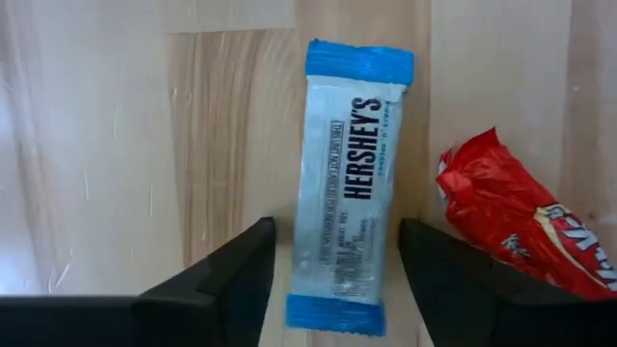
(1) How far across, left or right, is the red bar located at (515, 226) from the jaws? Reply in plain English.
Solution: For the red bar located at (515, 226): 4.8 cm right.
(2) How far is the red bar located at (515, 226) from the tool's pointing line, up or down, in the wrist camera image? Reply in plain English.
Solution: Just 1.2 cm up.
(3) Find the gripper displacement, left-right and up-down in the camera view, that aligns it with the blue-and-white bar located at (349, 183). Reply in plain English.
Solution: Translate 0.1 cm right and 2.2 cm up.
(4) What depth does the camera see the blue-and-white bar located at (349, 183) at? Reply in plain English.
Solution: About 9.1 cm from the camera.
